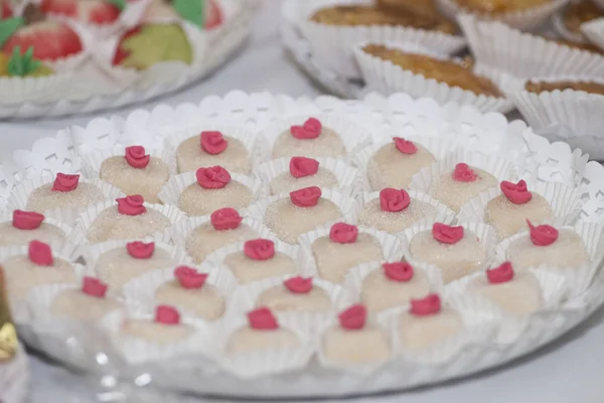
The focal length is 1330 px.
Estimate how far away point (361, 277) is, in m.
0.488
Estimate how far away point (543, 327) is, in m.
0.460
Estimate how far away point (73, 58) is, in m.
0.628
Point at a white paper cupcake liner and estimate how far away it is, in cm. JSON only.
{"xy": [419, 83], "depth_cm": 61.7}
